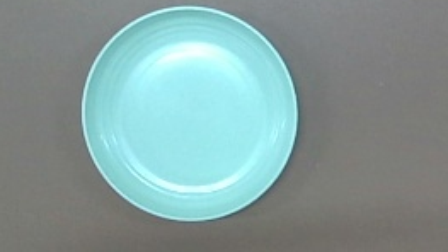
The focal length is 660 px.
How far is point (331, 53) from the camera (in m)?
0.625
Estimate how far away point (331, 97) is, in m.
0.630
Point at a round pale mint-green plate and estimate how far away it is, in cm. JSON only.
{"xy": [188, 106], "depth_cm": 62.2}
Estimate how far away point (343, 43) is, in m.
0.624
